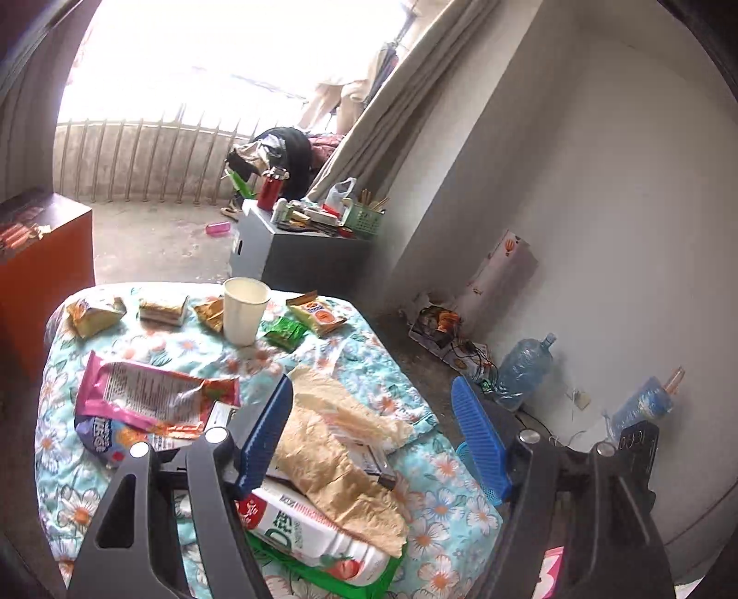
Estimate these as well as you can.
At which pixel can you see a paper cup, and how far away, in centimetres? <245, 311>, 37 cm
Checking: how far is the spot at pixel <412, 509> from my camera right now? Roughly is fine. The camera is separated from the spot at pixel <412, 509> by 30 cm.
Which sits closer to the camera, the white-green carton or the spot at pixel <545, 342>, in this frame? Of the white-green carton and the spot at pixel <545, 342>, the shallower in depth is the white-green carton.
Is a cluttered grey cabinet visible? Yes
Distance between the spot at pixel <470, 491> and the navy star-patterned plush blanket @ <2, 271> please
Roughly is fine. I can't see the navy star-patterned plush blanket here.
